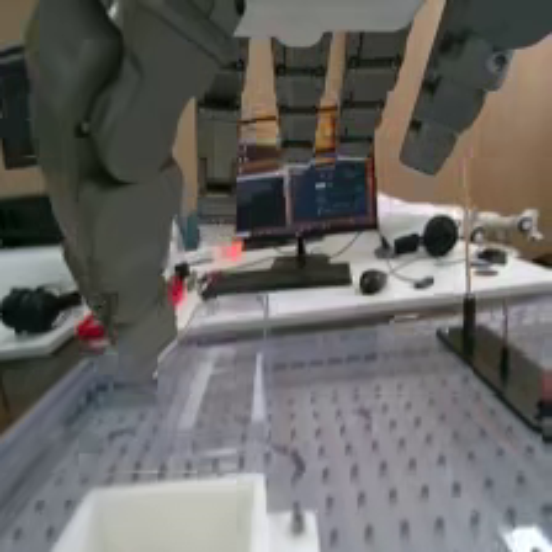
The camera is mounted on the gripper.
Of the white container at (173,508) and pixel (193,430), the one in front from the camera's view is the white container at (173,508).
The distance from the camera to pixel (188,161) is 268.2 cm.
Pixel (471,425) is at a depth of 31.0 cm.
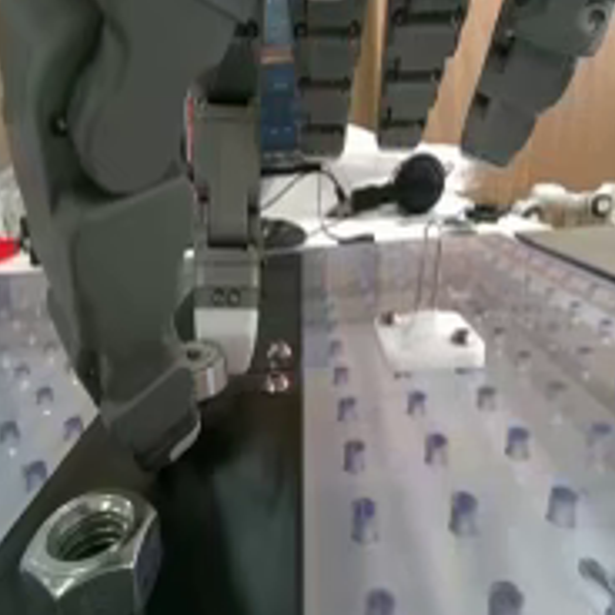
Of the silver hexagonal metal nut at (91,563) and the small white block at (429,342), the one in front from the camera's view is the silver hexagonal metal nut.
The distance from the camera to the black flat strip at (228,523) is 10.0 cm.
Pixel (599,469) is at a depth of 12.3 cm.
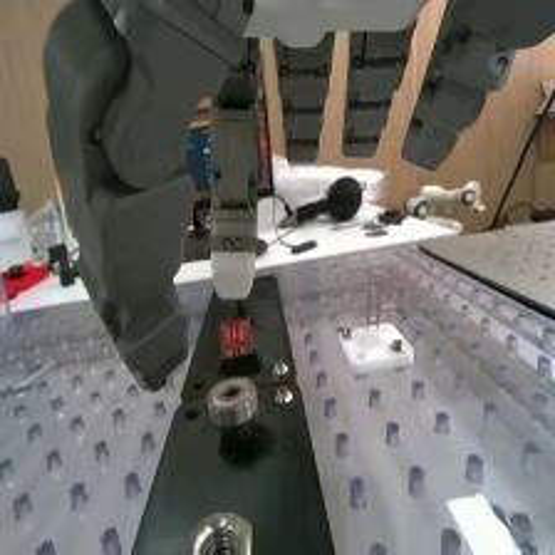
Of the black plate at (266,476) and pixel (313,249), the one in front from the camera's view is the black plate at (266,476).
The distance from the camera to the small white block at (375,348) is 21.1 cm.
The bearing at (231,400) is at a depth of 15.2 cm.
